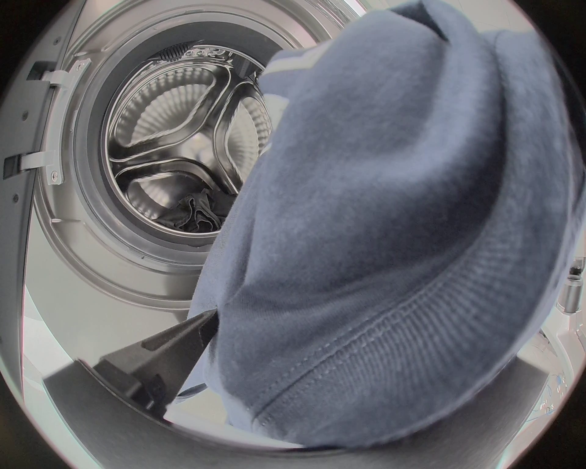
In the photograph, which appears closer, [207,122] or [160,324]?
[160,324]

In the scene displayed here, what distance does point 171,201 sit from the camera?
1.203 ft

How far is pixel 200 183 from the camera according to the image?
0.390 metres

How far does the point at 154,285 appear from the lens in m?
0.158

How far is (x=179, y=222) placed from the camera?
22.5 centimetres

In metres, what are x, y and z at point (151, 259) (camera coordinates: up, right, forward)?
(-0.031, -0.168, 0.147)

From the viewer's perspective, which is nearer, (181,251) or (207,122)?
(181,251)

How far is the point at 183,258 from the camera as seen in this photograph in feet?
0.565

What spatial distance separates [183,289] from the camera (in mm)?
184

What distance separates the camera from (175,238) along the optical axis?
19.0 centimetres

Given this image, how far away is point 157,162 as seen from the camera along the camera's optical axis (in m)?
0.304

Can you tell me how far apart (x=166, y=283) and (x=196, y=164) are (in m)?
0.330

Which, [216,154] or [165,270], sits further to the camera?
[216,154]

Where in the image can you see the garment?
(390, 232)

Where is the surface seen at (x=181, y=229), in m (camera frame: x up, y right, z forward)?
(0.006, -0.179, 0.221)

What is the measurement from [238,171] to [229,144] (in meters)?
0.085
